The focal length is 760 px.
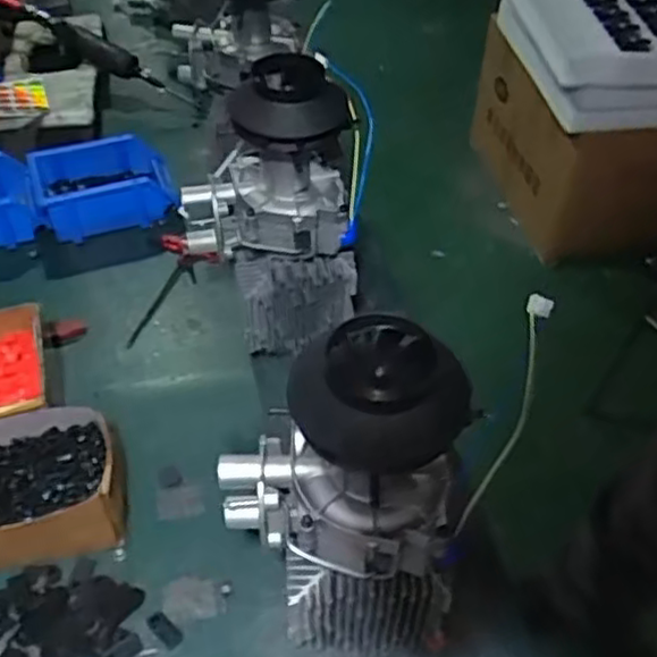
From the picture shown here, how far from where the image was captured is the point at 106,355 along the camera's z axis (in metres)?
0.886

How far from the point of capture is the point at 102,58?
124.2 centimetres

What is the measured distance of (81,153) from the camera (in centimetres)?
104.9

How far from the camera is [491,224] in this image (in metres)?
2.177

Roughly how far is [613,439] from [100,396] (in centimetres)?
111.9

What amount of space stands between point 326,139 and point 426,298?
55.94 inches

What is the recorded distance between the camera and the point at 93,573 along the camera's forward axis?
2.279 feet

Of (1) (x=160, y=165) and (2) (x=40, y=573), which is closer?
(2) (x=40, y=573)

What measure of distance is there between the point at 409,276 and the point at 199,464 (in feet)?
4.427

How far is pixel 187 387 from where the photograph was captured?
2.845 ft

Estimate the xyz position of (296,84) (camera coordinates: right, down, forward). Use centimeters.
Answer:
(-2.8, -21.7, 67.7)

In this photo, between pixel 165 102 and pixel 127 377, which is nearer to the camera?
pixel 127 377

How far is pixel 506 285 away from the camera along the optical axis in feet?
6.988

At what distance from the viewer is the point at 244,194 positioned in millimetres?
733

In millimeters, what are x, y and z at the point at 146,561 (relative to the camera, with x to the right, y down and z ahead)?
(-169, 216, 706)

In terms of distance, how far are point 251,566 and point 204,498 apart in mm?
88

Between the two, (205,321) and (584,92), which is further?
(584,92)

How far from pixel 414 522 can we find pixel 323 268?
33.6 cm

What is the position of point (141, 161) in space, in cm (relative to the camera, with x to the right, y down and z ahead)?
(-27.1, -24.2, 109.6)

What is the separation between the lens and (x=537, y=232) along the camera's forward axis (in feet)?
6.339

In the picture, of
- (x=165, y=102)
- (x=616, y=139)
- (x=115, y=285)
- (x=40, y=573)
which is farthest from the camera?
(x=616, y=139)

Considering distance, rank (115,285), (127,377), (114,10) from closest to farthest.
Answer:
1. (127,377)
2. (115,285)
3. (114,10)

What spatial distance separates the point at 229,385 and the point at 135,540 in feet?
0.712
